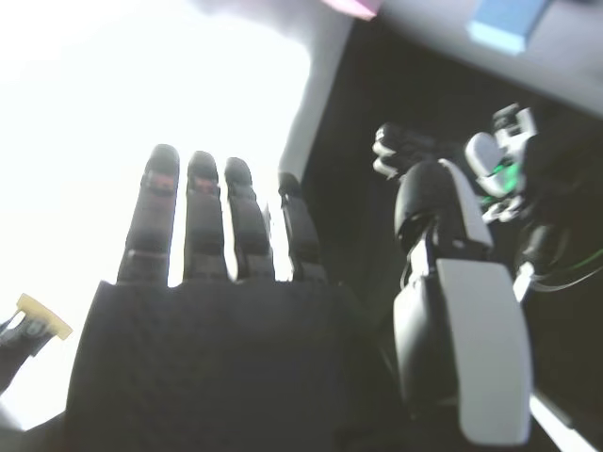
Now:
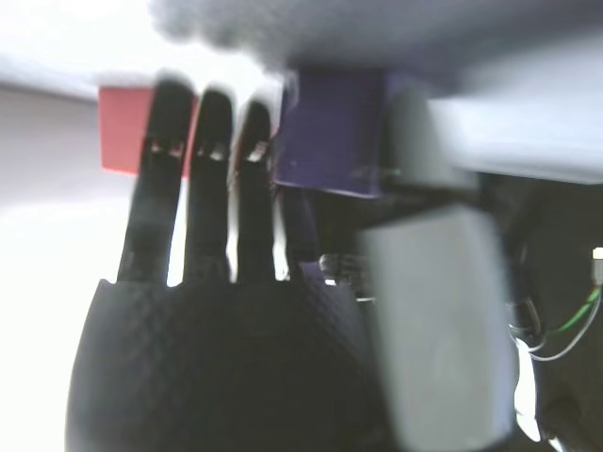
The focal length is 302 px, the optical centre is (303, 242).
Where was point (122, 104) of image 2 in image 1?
out of view
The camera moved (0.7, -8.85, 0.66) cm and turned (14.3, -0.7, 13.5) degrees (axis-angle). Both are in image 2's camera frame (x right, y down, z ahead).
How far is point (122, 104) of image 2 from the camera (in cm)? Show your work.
Same point in image 1: out of view, so can't triangulate
Depth by eye ≈ 20.2 cm
